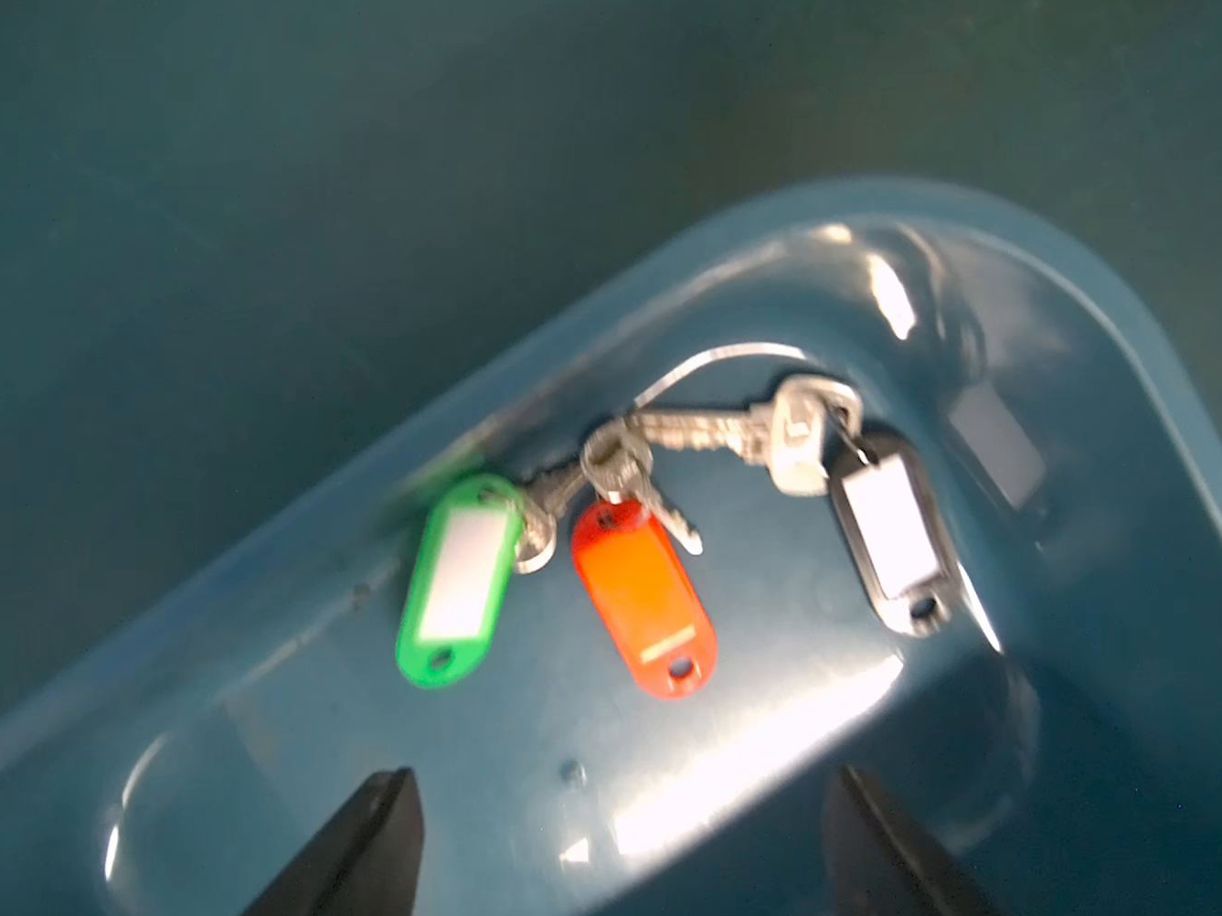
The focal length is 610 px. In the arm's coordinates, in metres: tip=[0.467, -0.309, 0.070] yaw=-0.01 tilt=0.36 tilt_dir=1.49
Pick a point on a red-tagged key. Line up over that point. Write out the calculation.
Red-tagged key: at (642, 605)
Spot straight below the gripper: (617, 635)
Error right in the picture ≈ 0.005 m
Error up in the picture ≈ 0.006 m
Picture right, in the arm's axes = (cos(yaw), sin(yaw)) = (cos(-0.01), sin(-0.01)) = (1.000, -0.010)
Picture up, in the arm's axes = (-sin(yaw), cos(yaw)) = (0.010, 1.000)
Move = error right × picture right + error up × picture up = 0.005 × (1.000, -0.010) + 0.006 × (0.010, 1.000) = (0.005, 0.006) m
Goal = tip + move = (0.467, -0.309) + (0.005, 0.006) = (0.472, -0.303) m
Length of the move = √(0.005² + 0.006²) = 0.008 m
Lined up to begin with (within 0.02 m)? 0.008 < 0.02, so yes
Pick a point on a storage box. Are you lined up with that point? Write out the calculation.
Storage box: at (1170, 375)
Spot straight below the gripper: (617, 635)
Error right in the picture ≈ 0.080 m
Error up in the picture ≈ 0.057 m
Picture right, in the arm's axes = (cos(yaw), sin(yaw)) = (cos(-0.01), sin(-0.01)) = (1.000, -0.010)
Picture up, in the arm's axes = (-sin(yaw), cos(yaw)) = (0.010, 1.000)
Move = error right × picture right + error up × picture up = 0.080 × (1.000, -0.010) + 0.057 × (0.010, 1.000) = (0.081, 0.056) m
Goal = tip + move = (0.467, -0.309) + (0.081, 0.056) = (0.548, -0.253) m
Length of the move = √(0.081² + 0.056²) = 0.098 m
Lined up (within 0.02 m)? 0.098 ≥ 0.02, so no
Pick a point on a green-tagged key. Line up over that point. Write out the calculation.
Green-tagged key: at (459, 578)
Spot straight below the gripper: (617, 635)
Error right in the picture ≈ -0.034 m
Error up in the picture ≈ 0.016 m
Picture right, in the arm's axes = (cos(yaw), sin(yaw)) = (cos(-0.01), sin(-0.01)) = (1.000, -0.010)
Picture up, in the arm's axes = (-sin(yaw), cos(yaw)) = (0.010, 1.000)
Move = error right × picture right + error up × picture up = -0.034 × (1.000, -0.010) + 0.016 × (0.010, 1.000) = (-0.034, 0.016) m
Goal = tip + move = (0.467, -0.309) + (-0.034, 0.016) = (0.433, -0.293) m
Length of the move = √((-0.034)² + 0.016²) = 0.038 m
Lined up to begin with (within 0.02 m)? 0.038 ≥ 0.02, so no
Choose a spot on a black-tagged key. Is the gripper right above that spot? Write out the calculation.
Black-tagged key: at (889, 530)
Spot straight below the gripper: (617, 635)
Error right in the picture ≈ 0.061 m
Error up in the picture ≈ 0.022 m
Picture right, in the arm's axes = (cos(yaw), sin(yaw)) = (cos(-0.01), sin(-0.01)) = (1.000, -0.010)
Picture up, in the arm's axes = (-sin(yaw), cos(yaw)) = (0.010, 1.000)
Move = error right × picture right + error up × picture up = 0.061 × (1.000, -0.010) + 0.022 × (0.010, 1.000) = (0.061, 0.021) m
Goal = tip + move = (0.467, -0.309) + (0.061, 0.021) = (0.528, -0.288) m
Length of the move = √(0.061² + 0.021²) = 0.065 m
Lined up (within 0.02 m)? 0.065 ≥ 0.02, so no
